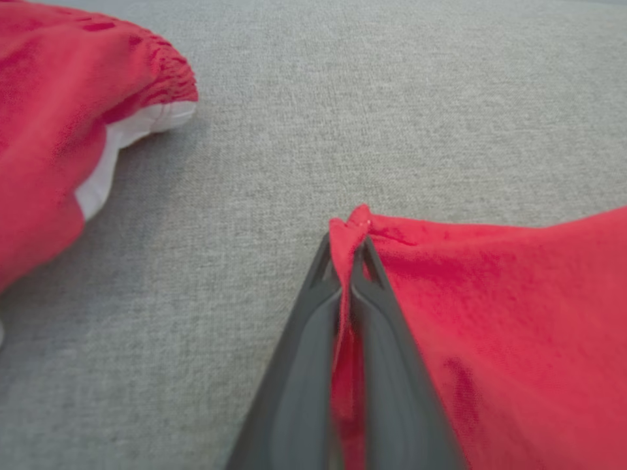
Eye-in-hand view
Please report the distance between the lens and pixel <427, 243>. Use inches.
about 4.3 inches
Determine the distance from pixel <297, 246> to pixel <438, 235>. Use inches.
about 2.0 inches
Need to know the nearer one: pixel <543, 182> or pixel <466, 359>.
pixel <466, 359>
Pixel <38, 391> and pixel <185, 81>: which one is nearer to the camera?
pixel <38, 391>
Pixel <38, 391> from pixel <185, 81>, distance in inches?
about 4.1 inches
